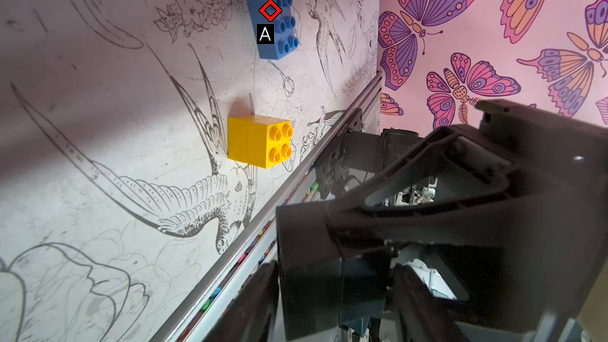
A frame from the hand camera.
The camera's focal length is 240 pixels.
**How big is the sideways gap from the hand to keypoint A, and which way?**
2.1 inches left

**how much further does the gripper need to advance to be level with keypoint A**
Approx. 5.9 inches

